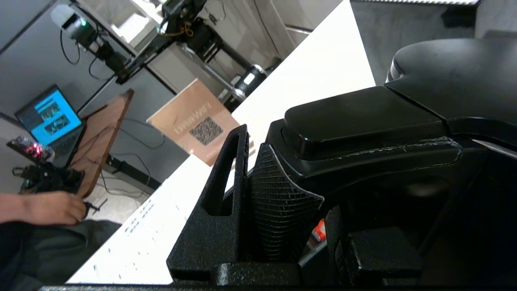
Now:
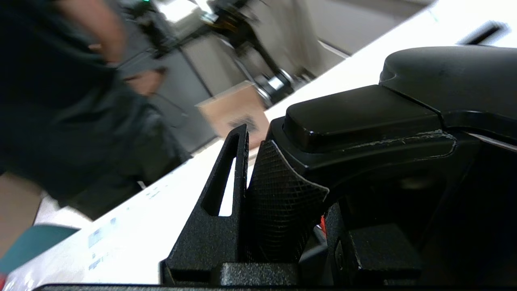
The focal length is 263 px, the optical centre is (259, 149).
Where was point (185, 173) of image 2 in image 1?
[161, 197]
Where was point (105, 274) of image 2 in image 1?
out of view
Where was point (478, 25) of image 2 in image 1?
out of view
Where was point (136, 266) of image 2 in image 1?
out of view
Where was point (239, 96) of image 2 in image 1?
[193, 98]
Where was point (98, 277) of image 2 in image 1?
out of view
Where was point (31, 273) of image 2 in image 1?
out of view
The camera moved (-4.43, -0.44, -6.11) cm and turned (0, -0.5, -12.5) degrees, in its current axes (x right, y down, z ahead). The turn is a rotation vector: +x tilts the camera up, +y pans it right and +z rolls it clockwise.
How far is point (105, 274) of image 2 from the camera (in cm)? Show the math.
In image 1: out of view, so can't triangulate
Depth: about 50.7 cm
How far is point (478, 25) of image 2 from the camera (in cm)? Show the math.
In image 1: out of view, so can't triangulate
Depth: about 33.6 cm
